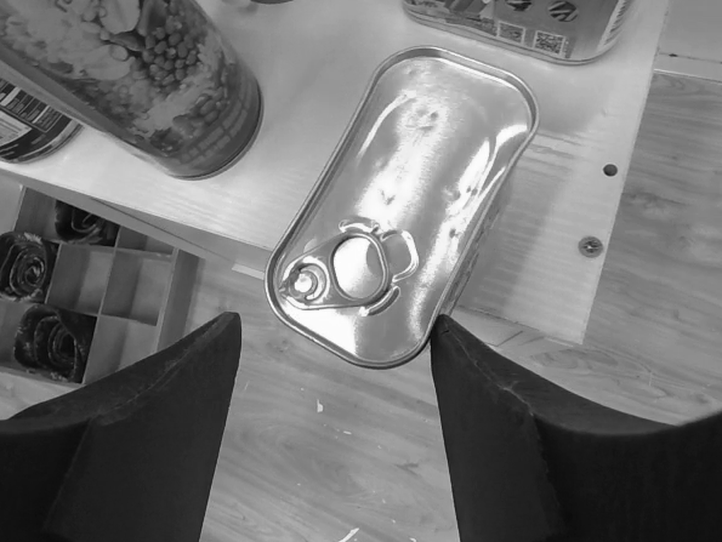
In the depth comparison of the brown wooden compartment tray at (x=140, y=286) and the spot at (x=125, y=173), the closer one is the spot at (x=125, y=173).
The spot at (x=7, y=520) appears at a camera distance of 5 centimeters.
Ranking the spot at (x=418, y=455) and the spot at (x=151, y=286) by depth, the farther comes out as the spot at (x=151, y=286).
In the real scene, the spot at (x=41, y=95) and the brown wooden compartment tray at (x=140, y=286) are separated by 50 centimeters, point to point.
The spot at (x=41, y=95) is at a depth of 15 centimeters.
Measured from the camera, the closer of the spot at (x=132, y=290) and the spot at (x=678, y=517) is the spot at (x=678, y=517).
